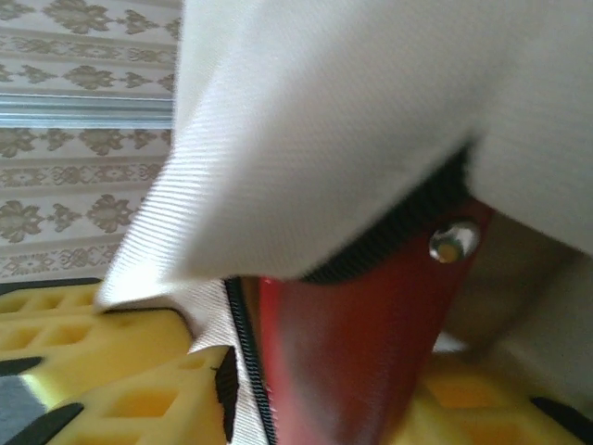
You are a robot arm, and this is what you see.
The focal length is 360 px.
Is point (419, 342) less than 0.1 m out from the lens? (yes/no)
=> yes
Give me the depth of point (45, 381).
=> I'd estimate 0.083 m.
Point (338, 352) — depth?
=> Roughly 0.072 m from the viewpoint.
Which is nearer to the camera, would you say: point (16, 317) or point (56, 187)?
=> Point (16, 317) is nearer.
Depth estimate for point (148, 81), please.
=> Roughly 0.593 m.
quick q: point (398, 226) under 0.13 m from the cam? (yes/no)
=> yes
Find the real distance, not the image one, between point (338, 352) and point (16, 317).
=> They're about 0.096 m apart.
